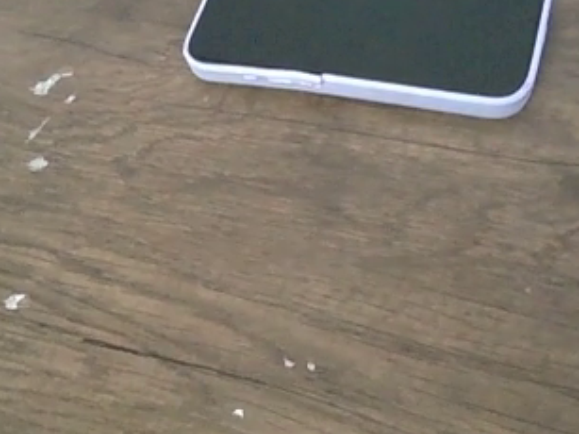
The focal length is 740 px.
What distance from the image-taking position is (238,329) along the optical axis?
27.5 cm

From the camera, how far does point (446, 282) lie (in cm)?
26.7

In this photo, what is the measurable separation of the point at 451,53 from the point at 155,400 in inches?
7.09

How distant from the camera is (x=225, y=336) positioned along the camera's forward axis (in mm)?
274

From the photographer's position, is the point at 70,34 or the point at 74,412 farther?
the point at 70,34

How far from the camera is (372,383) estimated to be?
255mm

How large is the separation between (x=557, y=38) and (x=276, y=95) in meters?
0.121

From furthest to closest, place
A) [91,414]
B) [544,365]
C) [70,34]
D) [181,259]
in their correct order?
[70,34]
[181,259]
[91,414]
[544,365]

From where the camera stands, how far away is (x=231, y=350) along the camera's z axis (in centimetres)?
27.1

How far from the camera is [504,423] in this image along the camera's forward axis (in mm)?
240

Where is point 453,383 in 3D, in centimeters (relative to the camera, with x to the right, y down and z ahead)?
(5.6, 5.7, 24.9)

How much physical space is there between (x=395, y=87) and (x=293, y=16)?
0.062m

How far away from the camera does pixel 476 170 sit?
28.7 centimetres

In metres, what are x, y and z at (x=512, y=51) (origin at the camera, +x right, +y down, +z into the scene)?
(0.090, -0.066, 0.297)

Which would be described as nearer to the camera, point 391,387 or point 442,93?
point 391,387

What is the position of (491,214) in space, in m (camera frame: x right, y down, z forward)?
(0.076, -0.001, 0.277)

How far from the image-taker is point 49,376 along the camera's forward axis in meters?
0.280

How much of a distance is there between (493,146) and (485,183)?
0.058ft

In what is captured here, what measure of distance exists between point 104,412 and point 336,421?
0.086 metres

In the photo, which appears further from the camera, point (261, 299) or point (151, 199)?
point (151, 199)

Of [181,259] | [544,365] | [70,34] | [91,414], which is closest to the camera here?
[544,365]

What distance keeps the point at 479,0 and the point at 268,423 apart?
0.194 m

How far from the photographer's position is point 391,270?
10.78 inches
